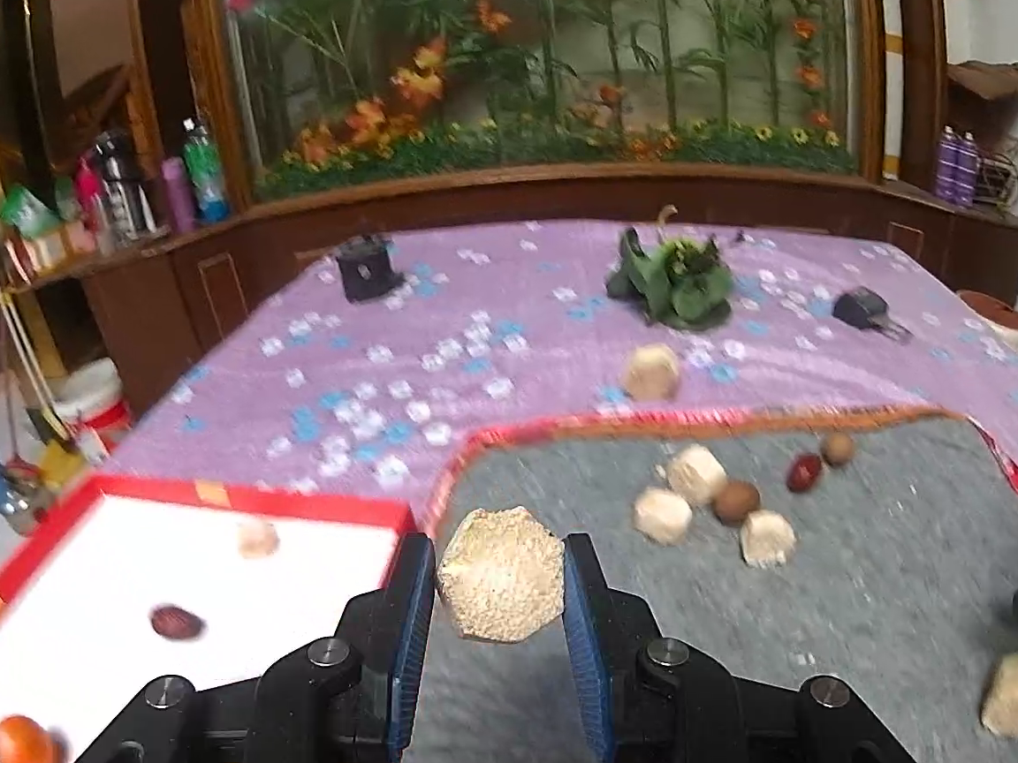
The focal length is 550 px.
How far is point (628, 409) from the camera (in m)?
0.368
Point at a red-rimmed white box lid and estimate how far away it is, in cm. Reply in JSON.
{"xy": [164, 503], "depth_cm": 31.7}
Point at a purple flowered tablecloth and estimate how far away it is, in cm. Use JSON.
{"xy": [412, 340], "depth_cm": 49.6}
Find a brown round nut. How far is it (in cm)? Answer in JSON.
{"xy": [734, 502], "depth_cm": 25.7}
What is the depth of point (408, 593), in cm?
9.6
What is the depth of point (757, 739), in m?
0.063
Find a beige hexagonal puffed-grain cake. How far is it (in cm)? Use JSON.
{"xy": [499, 574], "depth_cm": 10.4}
